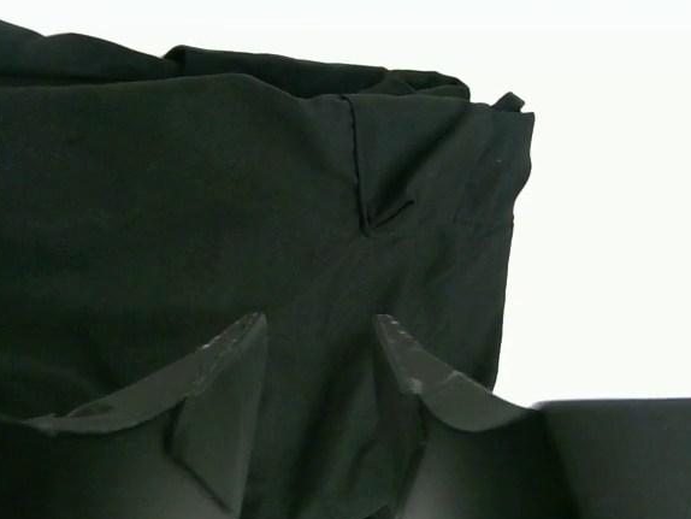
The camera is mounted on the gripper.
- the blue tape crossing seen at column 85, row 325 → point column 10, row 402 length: No blue tape crossing in this image.
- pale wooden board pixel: Pale wooden board not found.
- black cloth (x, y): column 196, row 194
